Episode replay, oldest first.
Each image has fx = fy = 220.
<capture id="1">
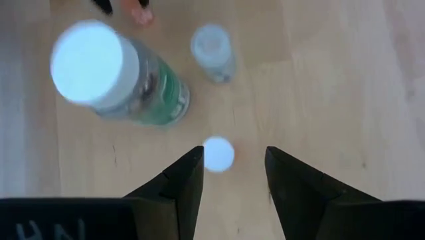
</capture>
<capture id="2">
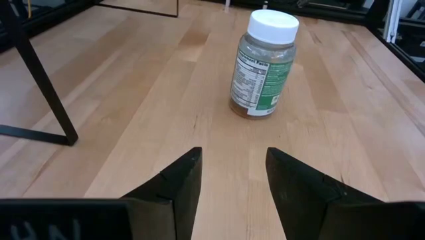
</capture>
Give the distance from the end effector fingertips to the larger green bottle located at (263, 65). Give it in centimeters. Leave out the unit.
14.0
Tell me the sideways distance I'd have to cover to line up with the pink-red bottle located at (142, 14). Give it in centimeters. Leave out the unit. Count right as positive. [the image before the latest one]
-9.5
